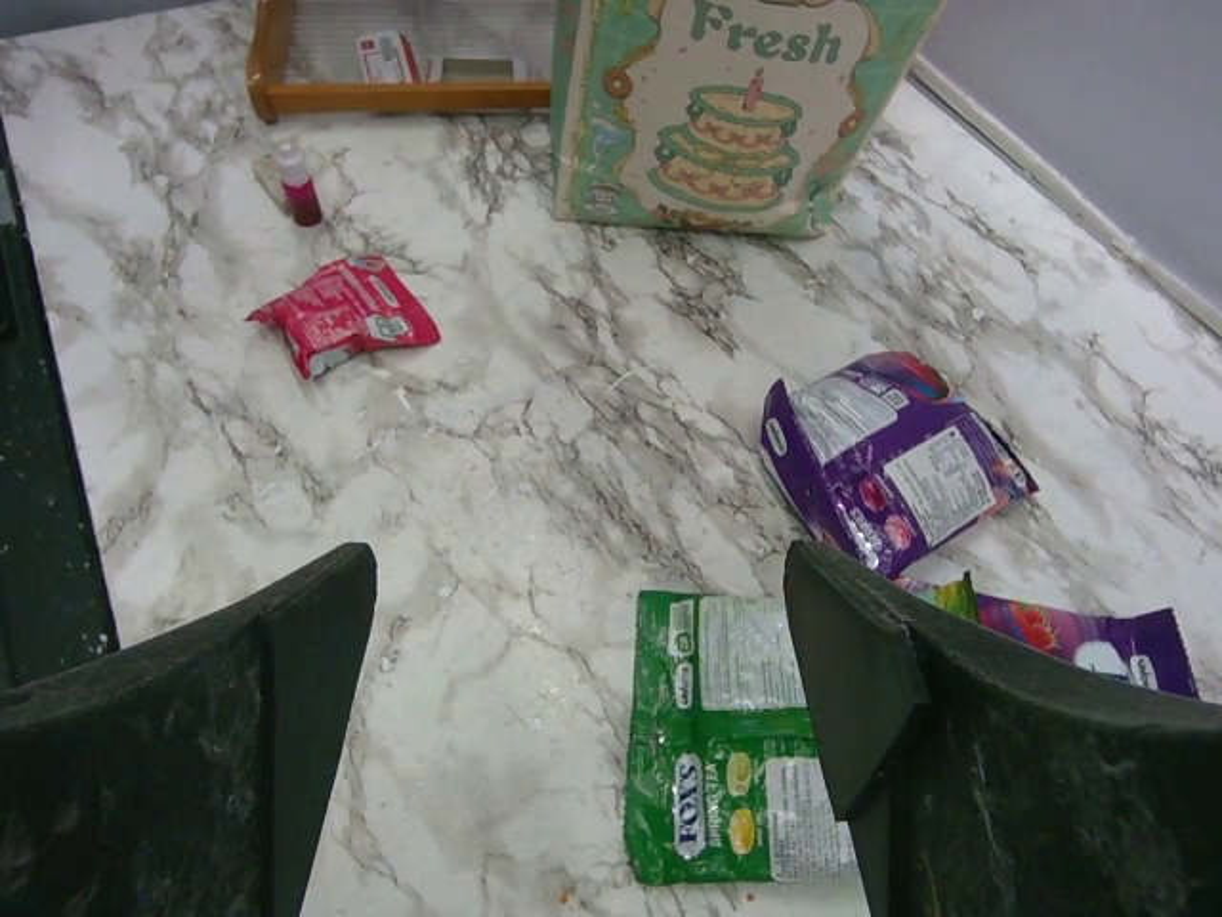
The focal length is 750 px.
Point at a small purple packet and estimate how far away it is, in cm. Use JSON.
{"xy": [881, 457], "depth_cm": 40.1}
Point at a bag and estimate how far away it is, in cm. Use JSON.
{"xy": [707, 113], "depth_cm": 44.2}
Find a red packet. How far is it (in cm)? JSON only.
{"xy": [354, 306], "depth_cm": 46.4}
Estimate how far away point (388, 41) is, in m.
0.60
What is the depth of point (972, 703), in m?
0.08
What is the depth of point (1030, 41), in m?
0.61
